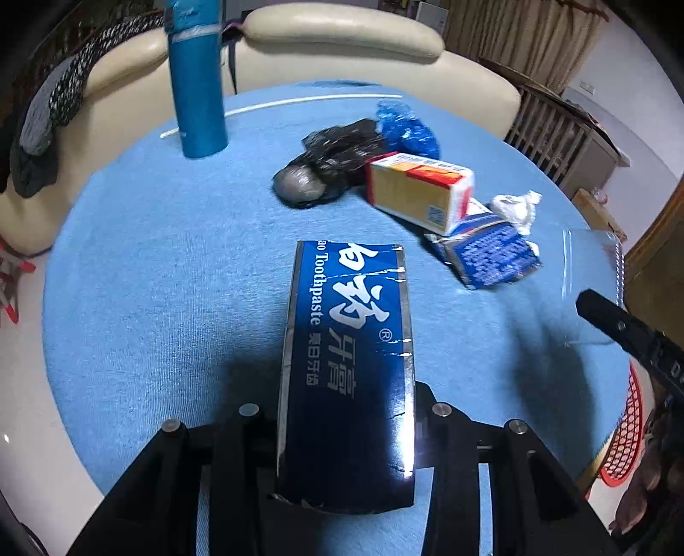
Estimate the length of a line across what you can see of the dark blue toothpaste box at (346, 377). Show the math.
Real size: about 4.0 cm
Edges: (280, 374), (415, 381)
Apparent size = sqrt((415 - 280)^2 + (381 - 374)^2) = 135 px
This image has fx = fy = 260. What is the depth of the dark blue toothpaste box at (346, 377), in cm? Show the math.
Distance from the camera = focal length * real size / apparent size = 260 * 4.0 / 135 = 7.7 cm
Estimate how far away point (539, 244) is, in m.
0.247
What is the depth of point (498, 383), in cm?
14.9
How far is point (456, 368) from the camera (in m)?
0.154
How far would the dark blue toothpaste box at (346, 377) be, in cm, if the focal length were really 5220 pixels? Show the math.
Distance from the camera = focal length * real size / apparent size = 5220 * 4.0 / 135 = 154.7 cm
